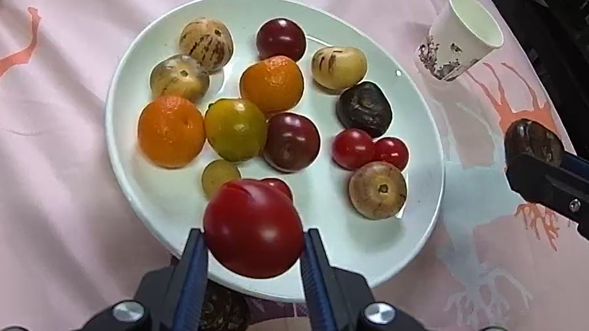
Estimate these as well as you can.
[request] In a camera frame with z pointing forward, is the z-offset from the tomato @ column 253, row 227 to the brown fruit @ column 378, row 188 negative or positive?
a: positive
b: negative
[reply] a
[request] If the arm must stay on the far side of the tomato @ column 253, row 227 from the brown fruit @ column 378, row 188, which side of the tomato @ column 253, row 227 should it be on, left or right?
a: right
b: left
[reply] b
